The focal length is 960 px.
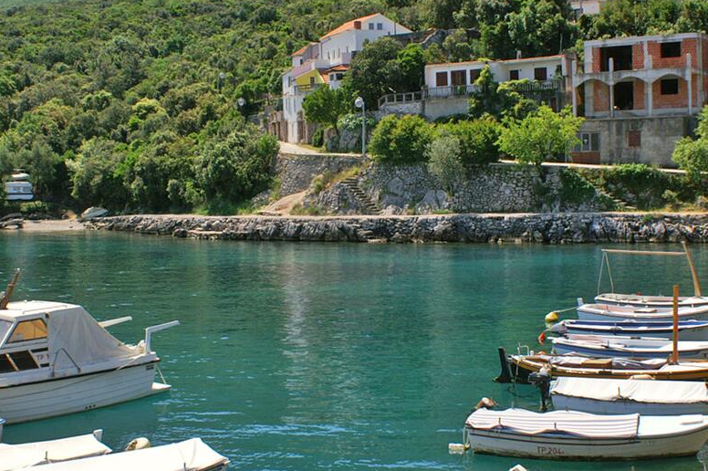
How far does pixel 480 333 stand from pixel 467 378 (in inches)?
269

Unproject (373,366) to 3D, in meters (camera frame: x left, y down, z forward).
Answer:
(-0.64, 4.25, 31.15)

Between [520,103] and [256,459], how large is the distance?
6042cm

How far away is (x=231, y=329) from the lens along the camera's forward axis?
3829 centimetres

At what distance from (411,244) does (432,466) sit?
52.1 meters

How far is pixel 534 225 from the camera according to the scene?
69.8m

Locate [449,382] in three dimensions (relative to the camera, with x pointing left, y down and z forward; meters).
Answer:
(-2.84, 4.37, 28.43)

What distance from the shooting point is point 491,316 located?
39026mm

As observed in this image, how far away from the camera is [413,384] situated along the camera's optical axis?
93.1ft

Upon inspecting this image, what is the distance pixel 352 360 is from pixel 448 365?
3421 millimetres

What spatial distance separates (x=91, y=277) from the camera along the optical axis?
56.6 m

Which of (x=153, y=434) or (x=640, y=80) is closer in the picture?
(x=153, y=434)

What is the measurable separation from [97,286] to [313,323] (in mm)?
17866

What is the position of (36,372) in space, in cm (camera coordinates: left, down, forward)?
(818, 354, 2494)

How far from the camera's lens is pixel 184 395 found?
2774 cm

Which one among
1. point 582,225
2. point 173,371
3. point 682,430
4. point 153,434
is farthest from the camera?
point 582,225

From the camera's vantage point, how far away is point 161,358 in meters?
32.9

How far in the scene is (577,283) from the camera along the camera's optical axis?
47.3 m

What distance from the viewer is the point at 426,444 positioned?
2270cm

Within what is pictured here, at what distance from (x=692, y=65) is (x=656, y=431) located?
57369 mm

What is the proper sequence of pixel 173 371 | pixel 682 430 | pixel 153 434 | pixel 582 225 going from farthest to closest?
pixel 582 225, pixel 173 371, pixel 153 434, pixel 682 430

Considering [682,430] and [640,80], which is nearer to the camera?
[682,430]

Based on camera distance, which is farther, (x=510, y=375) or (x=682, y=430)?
(x=510, y=375)
